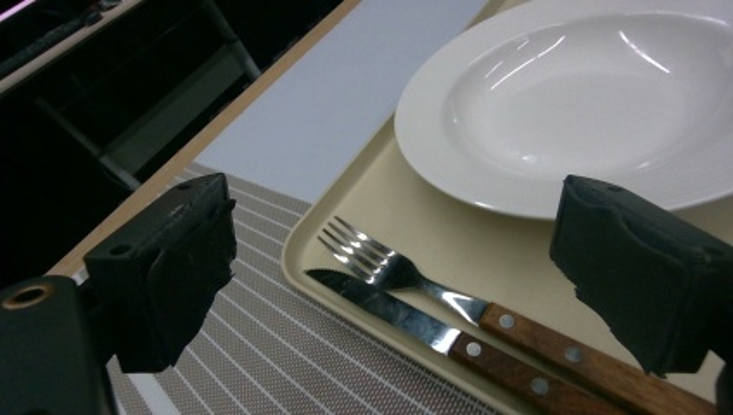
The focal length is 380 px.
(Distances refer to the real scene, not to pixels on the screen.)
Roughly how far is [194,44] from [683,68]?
1781mm

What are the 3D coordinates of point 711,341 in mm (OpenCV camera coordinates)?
(59, 23, 64)

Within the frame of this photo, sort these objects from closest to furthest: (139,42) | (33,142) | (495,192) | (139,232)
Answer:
(139,232) → (495,192) → (33,142) → (139,42)

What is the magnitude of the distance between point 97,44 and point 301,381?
1191mm

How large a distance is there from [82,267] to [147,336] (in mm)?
371

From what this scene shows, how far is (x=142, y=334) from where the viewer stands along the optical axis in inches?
2.66

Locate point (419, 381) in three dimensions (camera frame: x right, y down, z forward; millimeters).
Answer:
(25, 79, 169)

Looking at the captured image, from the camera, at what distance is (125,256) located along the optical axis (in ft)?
0.207

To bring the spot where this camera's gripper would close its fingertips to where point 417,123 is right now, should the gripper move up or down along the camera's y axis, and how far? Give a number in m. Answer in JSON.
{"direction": "up", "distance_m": 0.059}

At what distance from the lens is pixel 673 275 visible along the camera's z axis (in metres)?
0.063

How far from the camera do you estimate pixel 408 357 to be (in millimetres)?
166

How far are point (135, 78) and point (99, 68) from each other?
122 millimetres

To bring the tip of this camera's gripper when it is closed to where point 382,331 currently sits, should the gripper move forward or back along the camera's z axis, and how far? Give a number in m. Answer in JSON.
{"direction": "forward", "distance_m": 0.071}

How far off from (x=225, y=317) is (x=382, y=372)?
114 millimetres

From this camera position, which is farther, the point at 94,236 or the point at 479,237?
the point at 94,236

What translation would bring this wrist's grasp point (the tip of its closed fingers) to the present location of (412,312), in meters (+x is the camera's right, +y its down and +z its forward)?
(0.013, 0.045, 0.071)

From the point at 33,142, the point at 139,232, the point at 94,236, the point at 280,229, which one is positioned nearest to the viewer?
the point at 139,232

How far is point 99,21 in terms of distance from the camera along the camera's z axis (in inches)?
41.91

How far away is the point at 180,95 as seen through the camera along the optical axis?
1611mm

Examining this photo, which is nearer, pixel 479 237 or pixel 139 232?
pixel 139 232

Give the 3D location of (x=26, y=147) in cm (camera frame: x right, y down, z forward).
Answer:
(-113.4, -19.7, 124.5)

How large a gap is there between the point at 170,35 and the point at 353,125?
1.582m

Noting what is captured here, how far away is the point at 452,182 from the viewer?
191 mm

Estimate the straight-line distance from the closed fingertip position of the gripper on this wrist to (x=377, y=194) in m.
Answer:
0.143

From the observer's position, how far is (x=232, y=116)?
47.9cm

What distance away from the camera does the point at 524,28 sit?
0.874ft

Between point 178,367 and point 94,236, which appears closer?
point 178,367
